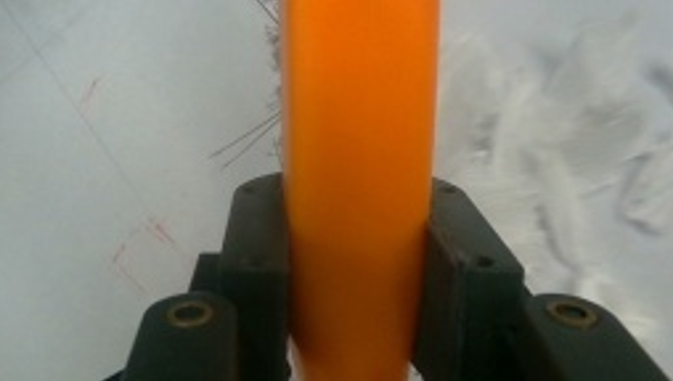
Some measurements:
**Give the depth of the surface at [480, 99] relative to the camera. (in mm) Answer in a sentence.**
The distance from the camera to the surface at [480, 99] is 220 millimeters.

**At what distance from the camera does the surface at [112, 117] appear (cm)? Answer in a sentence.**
Seen from the camera, the surface at [112, 117] lies at a depth of 25.0 centimeters.

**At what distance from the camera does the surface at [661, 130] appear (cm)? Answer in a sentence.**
The camera is separated from the surface at [661, 130] by 20.3 centimeters.

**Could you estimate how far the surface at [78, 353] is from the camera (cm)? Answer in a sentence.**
The surface at [78, 353] sits 22.3 centimeters from the camera.

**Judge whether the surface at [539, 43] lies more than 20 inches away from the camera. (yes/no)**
no

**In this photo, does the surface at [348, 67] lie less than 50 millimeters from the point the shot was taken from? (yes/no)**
no

